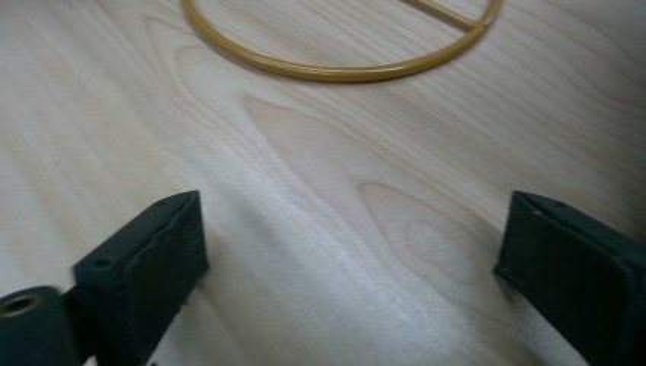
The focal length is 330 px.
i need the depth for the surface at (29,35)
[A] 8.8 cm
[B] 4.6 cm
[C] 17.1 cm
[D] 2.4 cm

[C]

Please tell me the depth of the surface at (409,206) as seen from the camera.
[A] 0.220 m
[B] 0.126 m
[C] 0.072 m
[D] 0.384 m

[B]

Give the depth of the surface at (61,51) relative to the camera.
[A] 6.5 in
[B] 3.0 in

[A]

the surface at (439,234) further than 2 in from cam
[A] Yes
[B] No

[A]

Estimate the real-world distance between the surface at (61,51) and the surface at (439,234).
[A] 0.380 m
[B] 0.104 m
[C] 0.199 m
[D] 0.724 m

[C]

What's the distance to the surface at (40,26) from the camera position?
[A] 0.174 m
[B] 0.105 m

[A]

